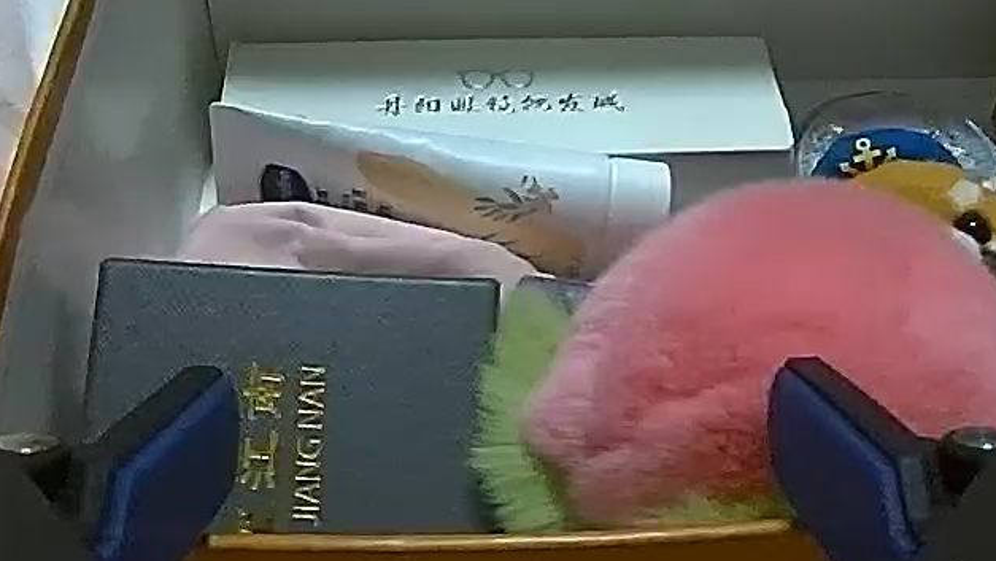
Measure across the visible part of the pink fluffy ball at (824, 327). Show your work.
Actual size ≈ 8.1 cm
Endpoints: (523, 415), (995, 278)
Size in the image = √((995 - 523)² + (415 - 278)²) = 491 px
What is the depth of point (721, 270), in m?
0.181
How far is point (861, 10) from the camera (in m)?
0.366
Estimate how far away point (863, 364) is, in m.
0.165
